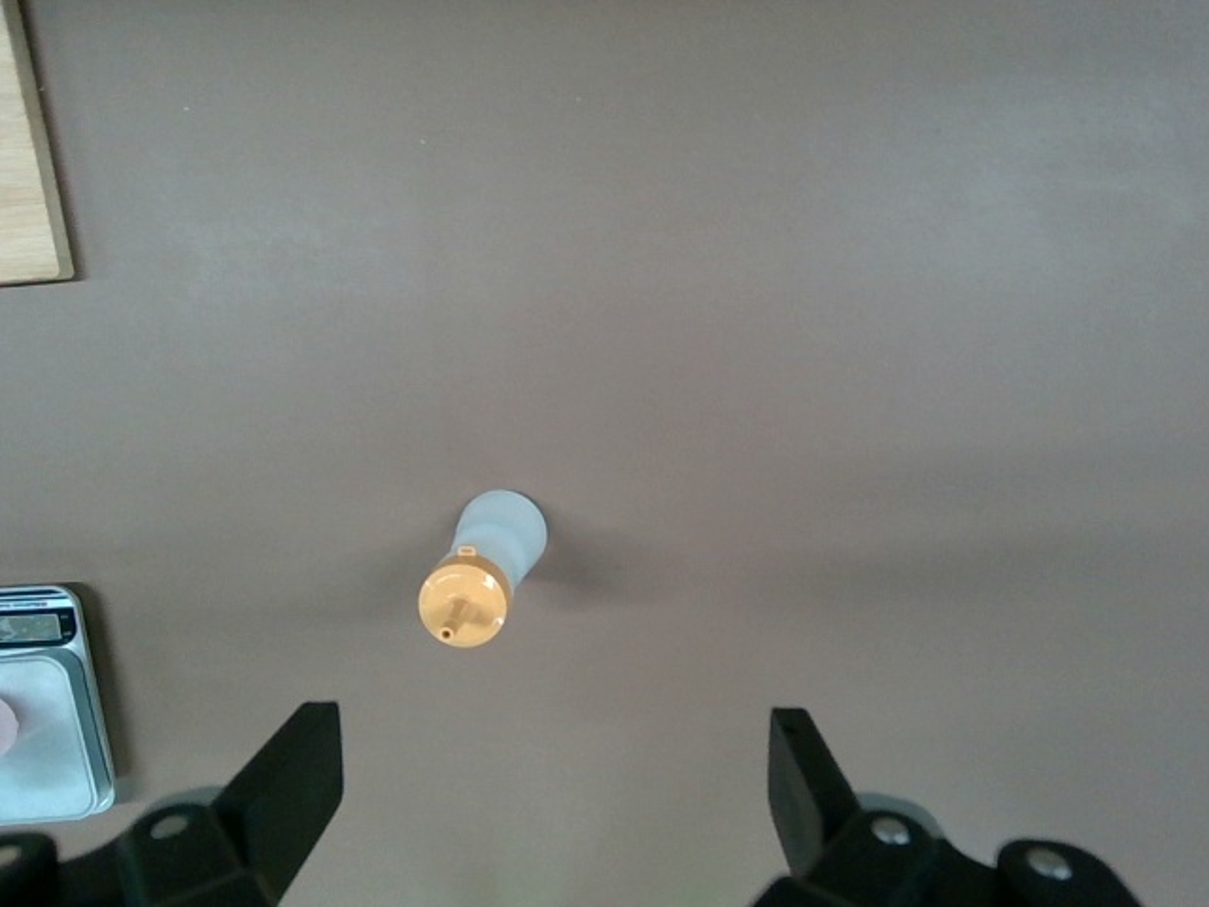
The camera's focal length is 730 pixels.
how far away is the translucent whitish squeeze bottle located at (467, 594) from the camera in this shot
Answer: Roughly 42.6cm from the viewpoint.
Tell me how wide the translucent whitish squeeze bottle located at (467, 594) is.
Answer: Somewhere near 4.7cm.
